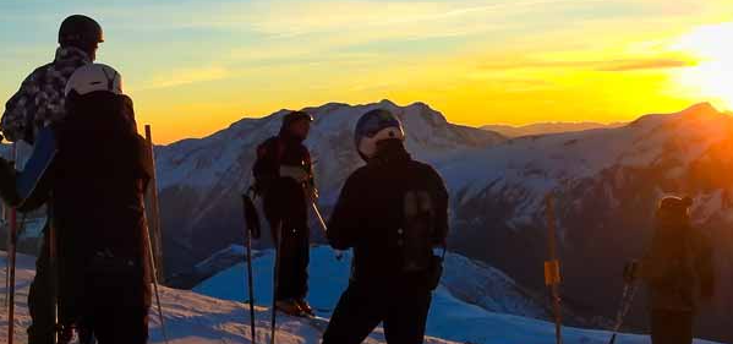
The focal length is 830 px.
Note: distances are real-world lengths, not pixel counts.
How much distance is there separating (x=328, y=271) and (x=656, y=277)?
111 feet

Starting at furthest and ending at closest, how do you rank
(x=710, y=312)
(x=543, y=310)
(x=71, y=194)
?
(x=710, y=312) → (x=543, y=310) → (x=71, y=194)

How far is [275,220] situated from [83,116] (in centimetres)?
533

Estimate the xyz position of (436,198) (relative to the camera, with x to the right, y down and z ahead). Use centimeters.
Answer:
(41, 16, 506)

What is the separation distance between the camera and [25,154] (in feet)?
19.2

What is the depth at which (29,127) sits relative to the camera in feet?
17.3

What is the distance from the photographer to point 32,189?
12.6ft

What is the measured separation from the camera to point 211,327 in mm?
9386

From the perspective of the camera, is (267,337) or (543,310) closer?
(267,337)

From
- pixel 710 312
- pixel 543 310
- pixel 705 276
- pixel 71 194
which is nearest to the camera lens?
pixel 71 194

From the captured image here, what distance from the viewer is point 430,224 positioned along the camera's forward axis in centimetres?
498

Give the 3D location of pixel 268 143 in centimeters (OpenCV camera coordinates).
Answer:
(-120, -34, 999)

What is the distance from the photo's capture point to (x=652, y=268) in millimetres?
8363

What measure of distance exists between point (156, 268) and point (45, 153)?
124 inches

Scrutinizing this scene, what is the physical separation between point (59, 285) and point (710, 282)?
6551 mm

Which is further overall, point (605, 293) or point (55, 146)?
point (605, 293)

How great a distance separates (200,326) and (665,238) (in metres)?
5.06

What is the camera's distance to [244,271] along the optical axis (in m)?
34.0

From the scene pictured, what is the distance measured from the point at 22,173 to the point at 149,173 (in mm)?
607

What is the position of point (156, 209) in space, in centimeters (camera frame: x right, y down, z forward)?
(-200, 36, 773)

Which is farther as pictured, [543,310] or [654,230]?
[543,310]

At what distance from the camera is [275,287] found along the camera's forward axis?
326 inches

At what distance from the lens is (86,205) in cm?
380
